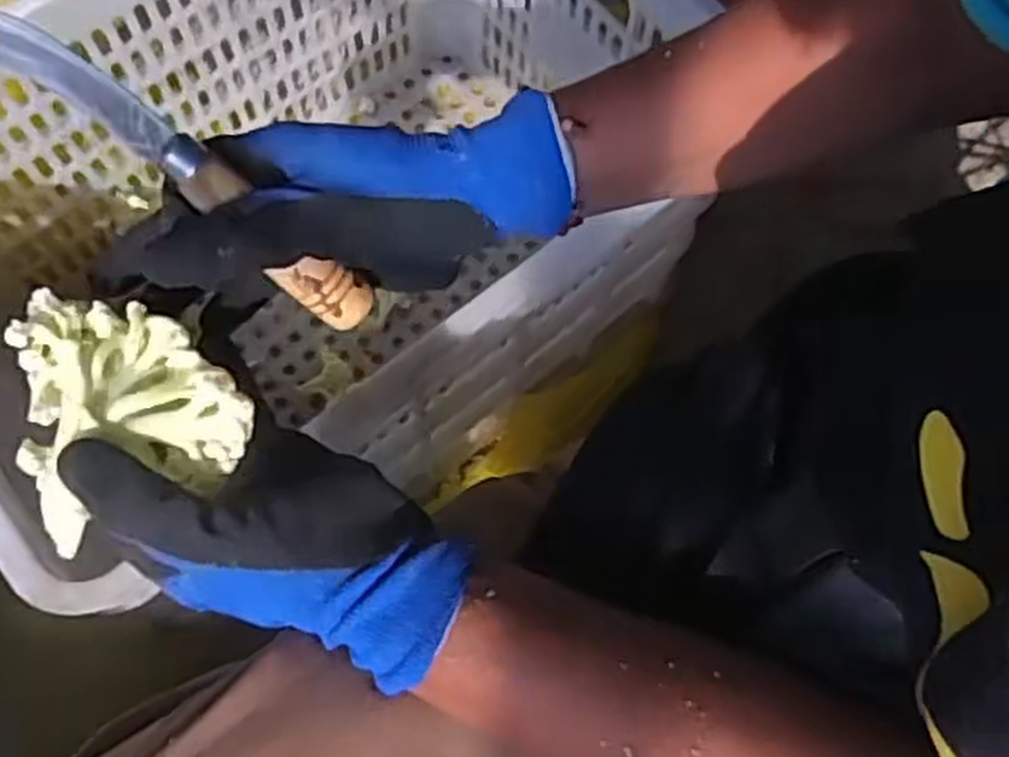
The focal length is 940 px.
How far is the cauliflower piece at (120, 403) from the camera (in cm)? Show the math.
Edges: (70, 299), (70, 560)
Actual size: about 9.6 cm
Size in the image = 560 - 299 = 261 px
Depth = focal length * actual size / size in the image = 940 * 9.6 / 261 = 34.6 cm
